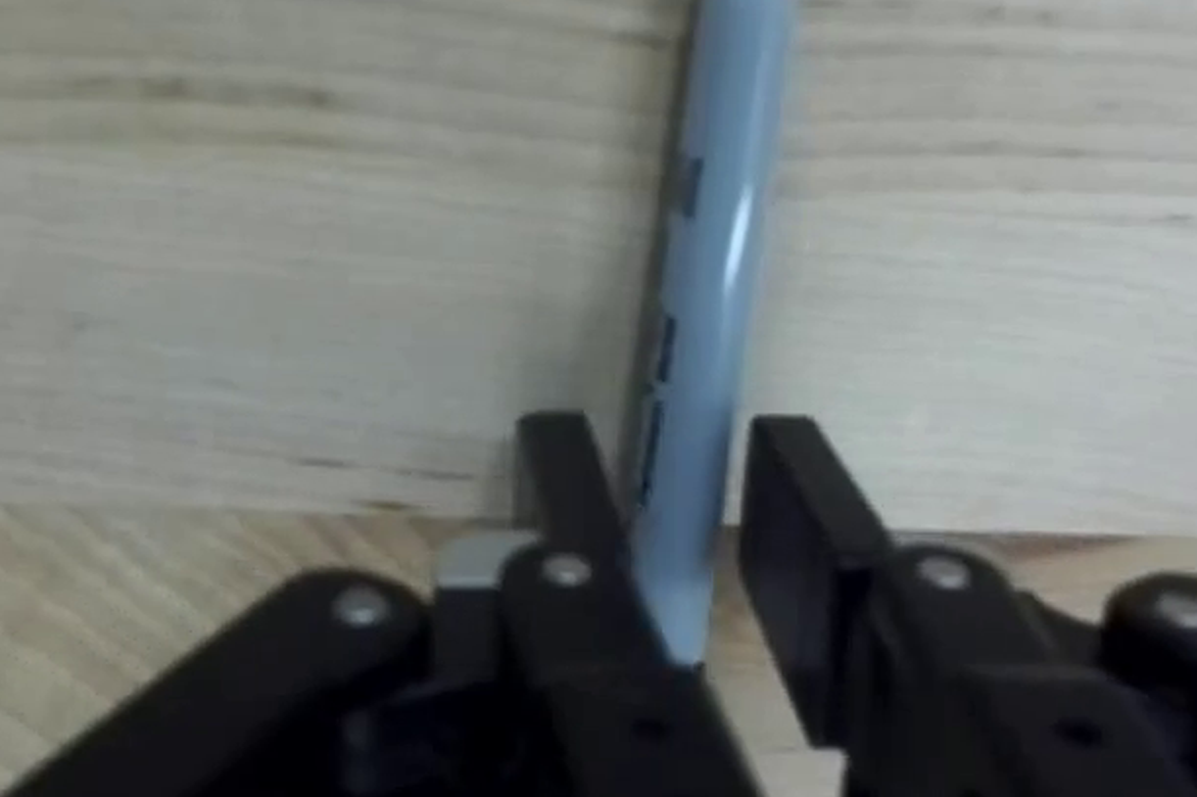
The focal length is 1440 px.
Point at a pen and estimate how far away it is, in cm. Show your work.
Position in the image: (731, 112)
Endpoints: (647, 295), (752, 310)
Apparent size = sqrt((752 - 647)^2 + (310 - 295)^2) = 106 px
Physical size: about 1.2 cm
Depth = focal length * physical size / apparent size = 1440 * 1.2 / 106 = 16.3 cm
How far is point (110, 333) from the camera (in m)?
0.165
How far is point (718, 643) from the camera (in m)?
0.189
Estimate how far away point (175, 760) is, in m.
0.100
